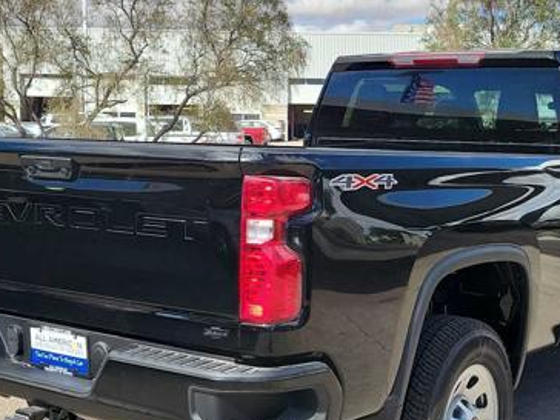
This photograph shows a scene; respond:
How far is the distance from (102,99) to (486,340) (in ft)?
78.7

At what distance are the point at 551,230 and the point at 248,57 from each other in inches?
888

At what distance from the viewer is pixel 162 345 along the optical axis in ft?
9.69

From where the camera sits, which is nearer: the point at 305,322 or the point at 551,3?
the point at 305,322

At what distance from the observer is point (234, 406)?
2741mm

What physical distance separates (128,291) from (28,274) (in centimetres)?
52

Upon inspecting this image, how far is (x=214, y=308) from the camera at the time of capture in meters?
2.83

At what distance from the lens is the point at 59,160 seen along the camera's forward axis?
3149mm

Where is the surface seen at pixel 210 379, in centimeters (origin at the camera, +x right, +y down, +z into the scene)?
(-22, 52, 273)

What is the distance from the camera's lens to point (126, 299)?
3.03 metres

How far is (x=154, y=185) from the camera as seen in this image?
294 centimetres

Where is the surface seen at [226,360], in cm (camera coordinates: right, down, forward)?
(-17, 48, 280)

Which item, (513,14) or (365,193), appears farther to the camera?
(513,14)

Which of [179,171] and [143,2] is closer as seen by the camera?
[179,171]

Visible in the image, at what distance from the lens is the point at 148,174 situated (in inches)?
116

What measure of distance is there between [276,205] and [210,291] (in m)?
0.36

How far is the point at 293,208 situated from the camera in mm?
2748

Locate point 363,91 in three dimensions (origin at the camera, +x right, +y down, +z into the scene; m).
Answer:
(0.50, -0.70, 5.25)

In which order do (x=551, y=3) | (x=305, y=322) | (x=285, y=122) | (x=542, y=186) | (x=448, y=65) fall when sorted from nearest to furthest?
(x=305, y=322), (x=542, y=186), (x=448, y=65), (x=551, y=3), (x=285, y=122)

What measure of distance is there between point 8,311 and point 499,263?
2062 millimetres

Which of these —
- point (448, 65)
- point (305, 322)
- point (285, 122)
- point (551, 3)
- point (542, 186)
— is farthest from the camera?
point (285, 122)

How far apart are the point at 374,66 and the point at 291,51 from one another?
69.2ft

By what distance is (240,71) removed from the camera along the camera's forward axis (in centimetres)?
2598
